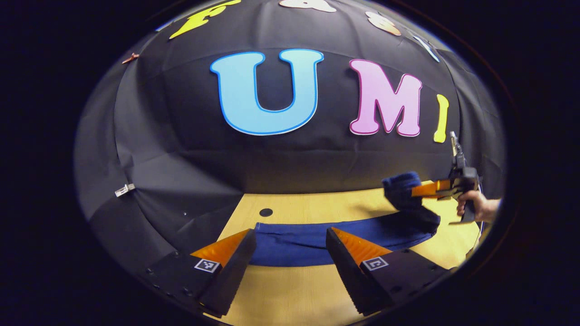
> Depth reading at the spot at pixel (339, 163), in m? Roughly is fine.
0.51 metres
> The spot at pixel (215, 96) to the spot at pixel (236, 149), how far, in m? Roughly is fine.
0.22 metres
> The spot at pixel (215, 96) — depth, in m? Roughly is fine.
0.35 metres
> What's the depth to the spot at pixel (271, 101), in m? Roughly is fine.
0.37 metres
> what depth is the spot at pixel (208, 138) at
Answer in m. Roughly is fine.
0.43 metres
